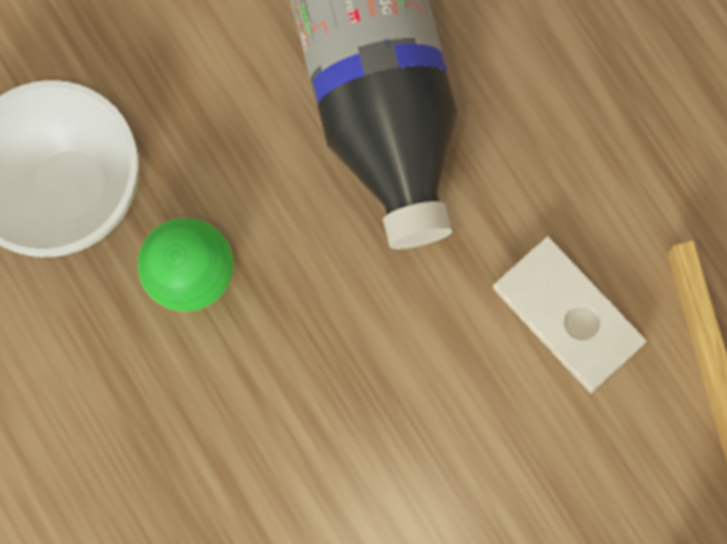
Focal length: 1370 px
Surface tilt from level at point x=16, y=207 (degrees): 44
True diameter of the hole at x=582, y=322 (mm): 18
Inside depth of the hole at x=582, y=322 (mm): 7
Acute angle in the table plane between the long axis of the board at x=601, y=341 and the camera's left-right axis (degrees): 48
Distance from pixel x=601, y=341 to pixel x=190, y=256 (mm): 197
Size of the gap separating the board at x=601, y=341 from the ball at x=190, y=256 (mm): 125
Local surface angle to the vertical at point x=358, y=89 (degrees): 71
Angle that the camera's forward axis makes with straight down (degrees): 12
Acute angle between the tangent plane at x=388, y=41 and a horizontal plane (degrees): 16
